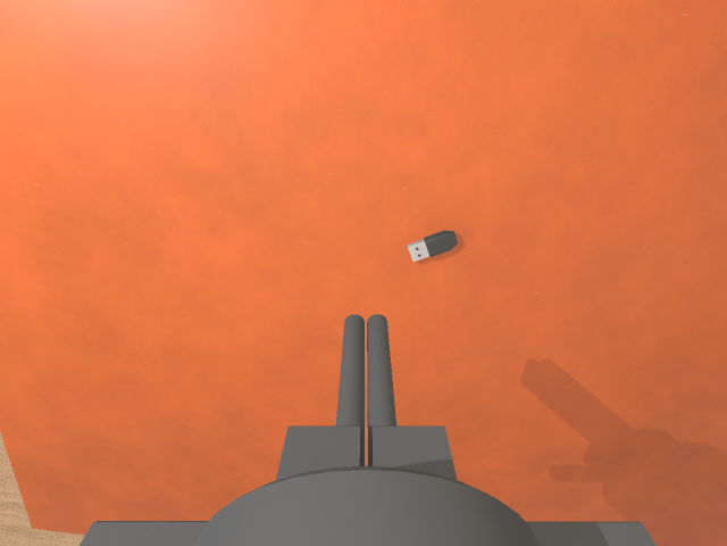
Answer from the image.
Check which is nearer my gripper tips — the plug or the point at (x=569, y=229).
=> plug
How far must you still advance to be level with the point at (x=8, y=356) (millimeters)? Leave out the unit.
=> 113
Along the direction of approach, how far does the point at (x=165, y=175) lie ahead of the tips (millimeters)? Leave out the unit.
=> 116
